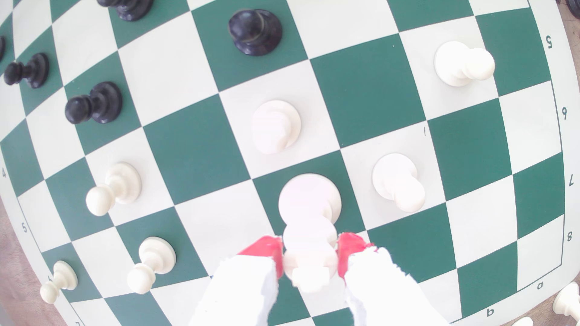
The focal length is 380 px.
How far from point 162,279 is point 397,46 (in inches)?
5.77

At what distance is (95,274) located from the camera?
16.1 cm

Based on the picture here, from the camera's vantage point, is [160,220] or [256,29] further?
[160,220]

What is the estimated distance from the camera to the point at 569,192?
149 millimetres

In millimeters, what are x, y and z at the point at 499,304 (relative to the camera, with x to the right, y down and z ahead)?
(107, 74, 166)

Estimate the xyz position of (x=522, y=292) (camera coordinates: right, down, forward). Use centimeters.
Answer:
(12.3, 6.9, 16.5)

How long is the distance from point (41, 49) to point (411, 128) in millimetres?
179

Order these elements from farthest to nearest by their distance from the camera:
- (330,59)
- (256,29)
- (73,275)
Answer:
(73,275)
(330,59)
(256,29)

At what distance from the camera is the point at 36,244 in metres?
0.16

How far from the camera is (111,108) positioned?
0.436 ft

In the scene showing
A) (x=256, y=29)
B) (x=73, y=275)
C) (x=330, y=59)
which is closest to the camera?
(x=256, y=29)

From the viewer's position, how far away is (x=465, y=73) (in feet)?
0.38

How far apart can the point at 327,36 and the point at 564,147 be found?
0.13 metres

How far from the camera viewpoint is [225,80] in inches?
5.33

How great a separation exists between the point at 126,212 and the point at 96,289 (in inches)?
2.32

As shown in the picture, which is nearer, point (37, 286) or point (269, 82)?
point (269, 82)

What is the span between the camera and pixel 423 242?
0.15m

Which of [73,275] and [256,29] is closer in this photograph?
[256,29]

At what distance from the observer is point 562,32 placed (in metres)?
0.12

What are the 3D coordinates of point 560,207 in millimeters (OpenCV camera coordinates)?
(136, 20, 151)

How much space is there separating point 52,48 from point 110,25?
3.9 centimetres

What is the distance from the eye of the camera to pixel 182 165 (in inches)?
5.69

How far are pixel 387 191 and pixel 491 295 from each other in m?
0.09
